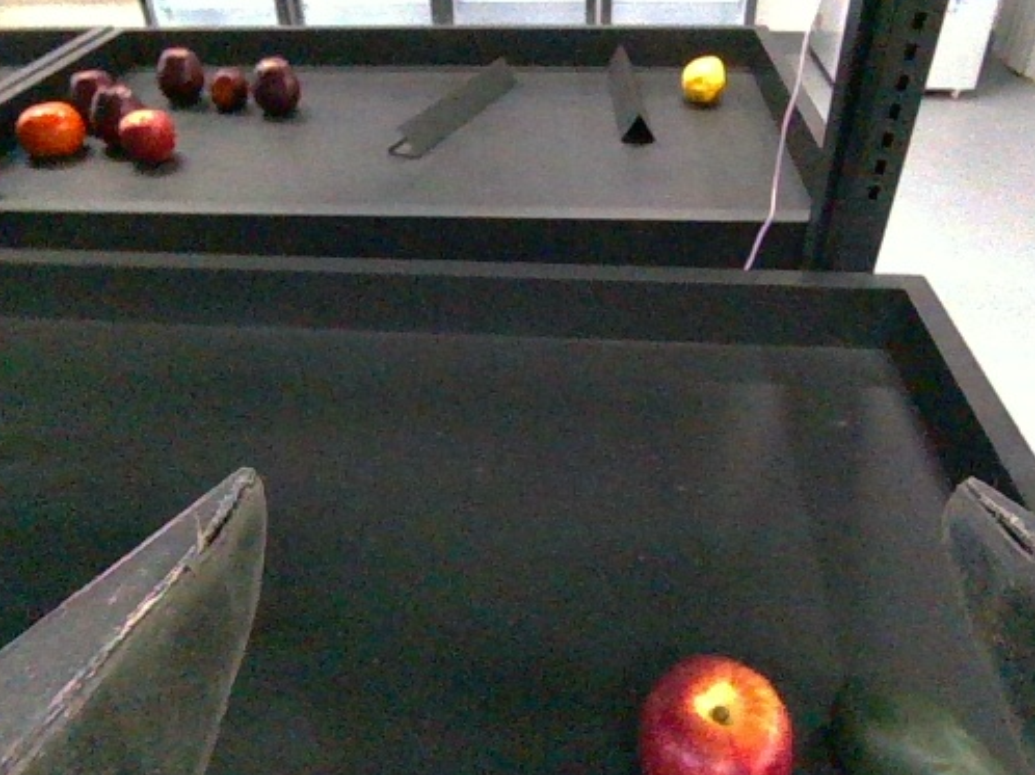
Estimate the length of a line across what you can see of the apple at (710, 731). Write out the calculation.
Real size ≈ 8.1 cm
Edge pixels: (639, 731), (792, 731)
Apparent size = 792 - 639 = 153 px
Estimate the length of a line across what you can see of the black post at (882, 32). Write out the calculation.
Real size ≈ 7.4 cm
Edge pixels: (845, 22), (933, 47)
Apparent size = √((933 - 845)² + (47 - 22)²) = 91 px
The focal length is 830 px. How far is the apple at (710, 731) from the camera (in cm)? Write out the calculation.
Distance = focal length · real size / apparent size = 830 · 8.1 / 153 = 43.9 cm
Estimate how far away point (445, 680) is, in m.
0.51
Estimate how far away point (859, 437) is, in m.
0.69
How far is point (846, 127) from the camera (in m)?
0.75
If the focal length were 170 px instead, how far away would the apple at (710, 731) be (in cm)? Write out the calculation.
Distance = focal length · real size / apparent size = 170 · 8.1 / 153 = 9.0 cm
